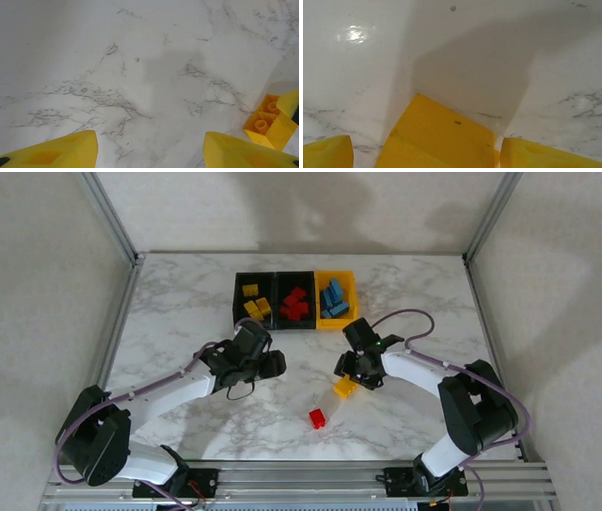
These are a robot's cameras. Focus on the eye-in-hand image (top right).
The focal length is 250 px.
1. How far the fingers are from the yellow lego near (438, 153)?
1.3 centimeters.
